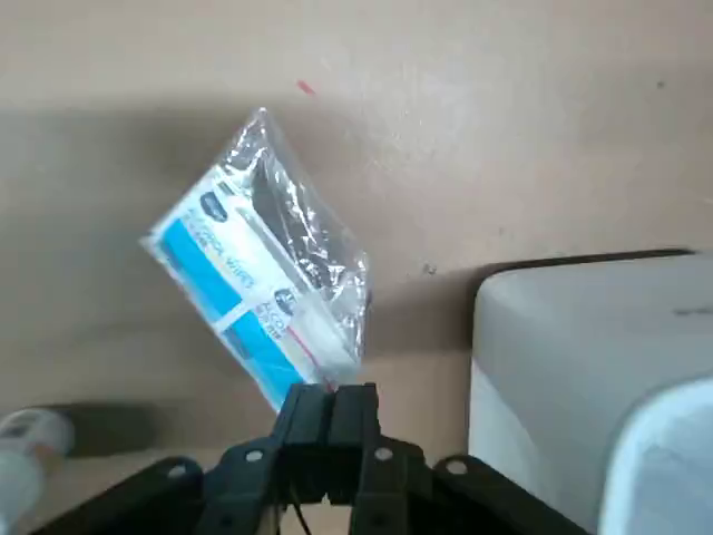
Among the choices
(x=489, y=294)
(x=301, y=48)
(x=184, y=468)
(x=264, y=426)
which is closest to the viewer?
(x=184, y=468)

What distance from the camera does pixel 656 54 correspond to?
0.624ft

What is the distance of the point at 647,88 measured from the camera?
19.4cm

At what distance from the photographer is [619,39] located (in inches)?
7.33

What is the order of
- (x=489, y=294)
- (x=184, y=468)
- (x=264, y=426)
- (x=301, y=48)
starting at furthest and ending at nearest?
(x=264, y=426)
(x=489, y=294)
(x=301, y=48)
(x=184, y=468)

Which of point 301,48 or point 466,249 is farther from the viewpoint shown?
point 466,249

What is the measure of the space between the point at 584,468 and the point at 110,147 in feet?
0.659

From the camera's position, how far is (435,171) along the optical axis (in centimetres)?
19.3

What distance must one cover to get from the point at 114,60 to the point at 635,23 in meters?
0.216

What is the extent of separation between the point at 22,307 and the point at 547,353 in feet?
0.701

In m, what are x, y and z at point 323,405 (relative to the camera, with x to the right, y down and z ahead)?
(-0.011, 0.040, 0.130)

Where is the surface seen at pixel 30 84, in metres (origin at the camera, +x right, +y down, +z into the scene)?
(-0.125, -0.071, 0.162)

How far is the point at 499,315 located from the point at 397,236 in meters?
0.057

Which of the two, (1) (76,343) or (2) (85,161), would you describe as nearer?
(2) (85,161)

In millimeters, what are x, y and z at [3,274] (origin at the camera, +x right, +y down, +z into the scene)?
(-151, 1, 181)

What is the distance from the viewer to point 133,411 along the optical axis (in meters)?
0.207

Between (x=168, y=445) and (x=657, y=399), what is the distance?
0.210 metres

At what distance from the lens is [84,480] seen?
0.214 m

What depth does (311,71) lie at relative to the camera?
0.174 metres

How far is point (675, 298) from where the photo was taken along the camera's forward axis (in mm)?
163

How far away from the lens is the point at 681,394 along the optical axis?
0.106 m

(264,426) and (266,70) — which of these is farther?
(264,426)

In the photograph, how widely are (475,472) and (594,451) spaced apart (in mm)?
41
